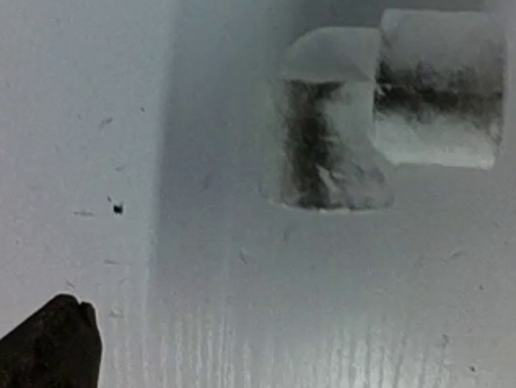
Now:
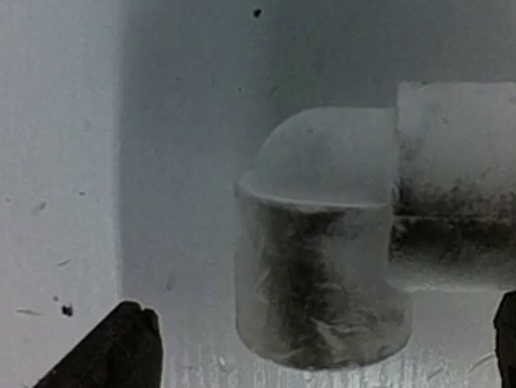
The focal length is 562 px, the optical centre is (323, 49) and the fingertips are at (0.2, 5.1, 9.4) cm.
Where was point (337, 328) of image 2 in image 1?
[334, 174]
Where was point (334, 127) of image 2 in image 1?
[340, 37]
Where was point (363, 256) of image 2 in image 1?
[355, 118]
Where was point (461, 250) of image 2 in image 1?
[423, 112]
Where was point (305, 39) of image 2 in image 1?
out of view
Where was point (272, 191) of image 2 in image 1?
[293, 73]
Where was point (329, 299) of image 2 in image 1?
[329, 149]
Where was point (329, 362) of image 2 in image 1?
[327, 203]
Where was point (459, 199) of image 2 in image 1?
[421, 73]
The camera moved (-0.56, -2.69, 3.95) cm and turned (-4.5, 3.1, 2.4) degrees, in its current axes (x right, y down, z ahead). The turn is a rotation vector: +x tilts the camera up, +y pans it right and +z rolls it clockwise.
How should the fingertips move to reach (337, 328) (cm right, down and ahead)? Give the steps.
Same point in image 1: (334, 174)
Lens distortion: too large to triangulate
Depth ~ 8.3 cm
Right of the camera ~ 0.2 cm
Down from the camera ~ 4.5 cm
From the fingertips = (right, down, depth) - fingertips = (0.2, 4.5, 8.3) - (0.2, 5.1, 9.4) = (0.0, -0.6, -1.1) cm
Would the fingertips close on that exact spot? maybe
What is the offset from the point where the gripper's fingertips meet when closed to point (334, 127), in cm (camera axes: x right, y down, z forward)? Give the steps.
Same point in image 1: (340, 37)
Lens distortion: small
Without the rotation = (340, 37) rotated by (4.5, -3.1, -2.4) degrees = (308, -7)
Shift in y = -7 - 127 = -134 px
Pixels from centre = -7 - 49 = -56 px
Depth = (focal length * move down - pixels from centre * move ahead) / shift = (562 * (-2.69) - (-56) * 3.95) / (-134) = (-1511.78 - (-221.2)) / (-134) = -1290.58 / (-134) = 9.6 cm
Right of the camera = (x - centre x) * depth / focal length = (334 - 323) * 9.6 / 562 = 0.2 cm
Down from the camera = (y - centre y) * depth / focal length = (127 - 49) * 9.6 / 562 = 1.3 cm
From the fingertips = (right, down, depth) - fingertips = (0.2, 1.3, 9.6) - (0.2, 5.1, 9.4) = (0.0, -3.8, 0.2) cm
Would the fingertips close on that exact spot? no
